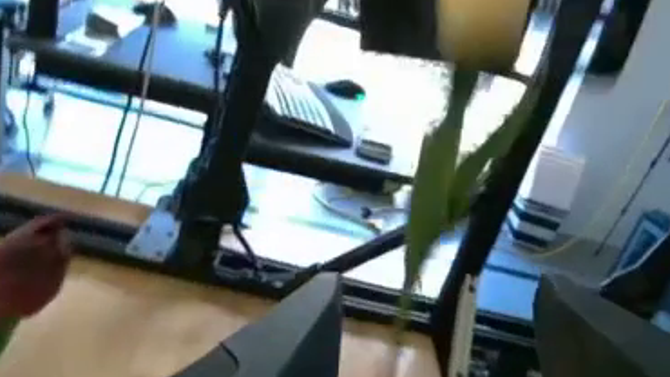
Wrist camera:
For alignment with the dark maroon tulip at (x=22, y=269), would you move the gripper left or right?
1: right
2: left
2: left
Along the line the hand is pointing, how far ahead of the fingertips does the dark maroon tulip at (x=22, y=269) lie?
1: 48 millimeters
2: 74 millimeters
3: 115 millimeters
3: 115 millimeters
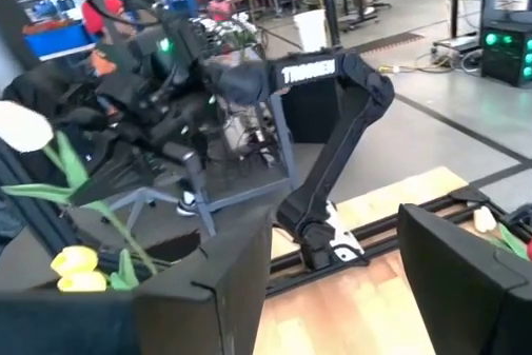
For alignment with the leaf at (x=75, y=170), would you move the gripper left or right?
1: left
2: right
1: left
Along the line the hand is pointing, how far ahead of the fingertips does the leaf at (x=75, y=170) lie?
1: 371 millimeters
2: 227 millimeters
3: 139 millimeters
2: 227 millimeters
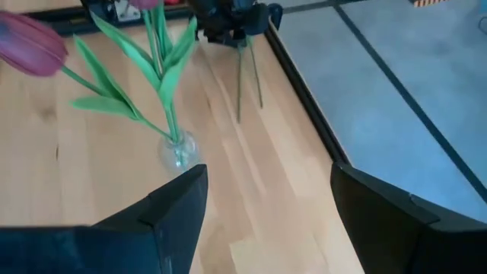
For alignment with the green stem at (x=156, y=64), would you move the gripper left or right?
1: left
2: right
1: left
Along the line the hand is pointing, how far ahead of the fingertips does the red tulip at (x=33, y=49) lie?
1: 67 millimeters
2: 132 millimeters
1: 67 millimeters
